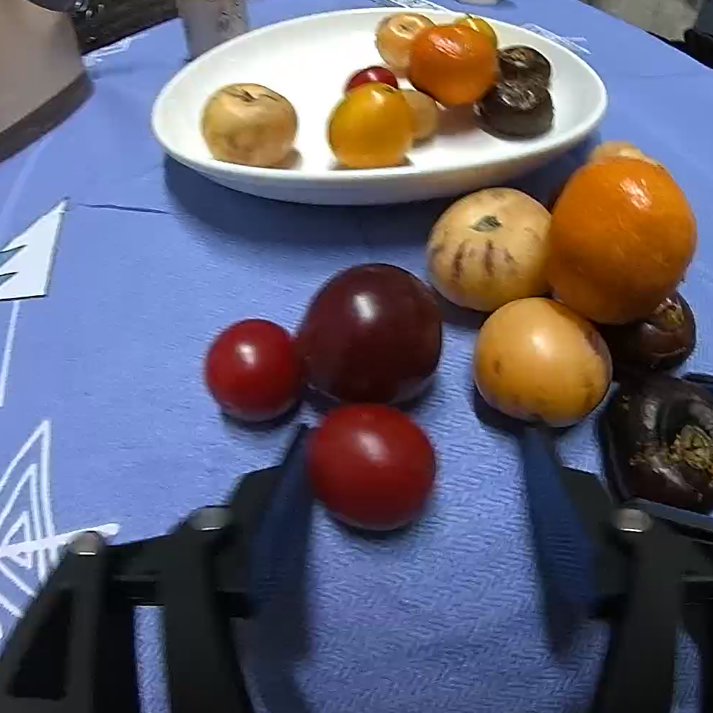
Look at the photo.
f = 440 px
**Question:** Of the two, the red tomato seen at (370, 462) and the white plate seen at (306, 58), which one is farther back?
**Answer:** the white plate

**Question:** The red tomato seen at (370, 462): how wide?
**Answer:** 1.2 inches

